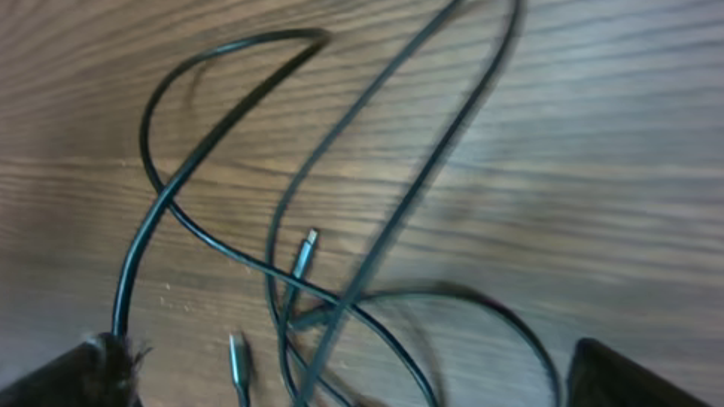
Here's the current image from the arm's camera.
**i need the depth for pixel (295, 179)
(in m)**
0.279 m

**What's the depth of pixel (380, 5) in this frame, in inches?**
9.9 in

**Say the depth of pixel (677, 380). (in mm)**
223 mm

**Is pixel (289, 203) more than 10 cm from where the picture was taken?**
yes

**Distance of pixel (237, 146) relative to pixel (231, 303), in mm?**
97 mm

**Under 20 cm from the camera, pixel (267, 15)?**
no

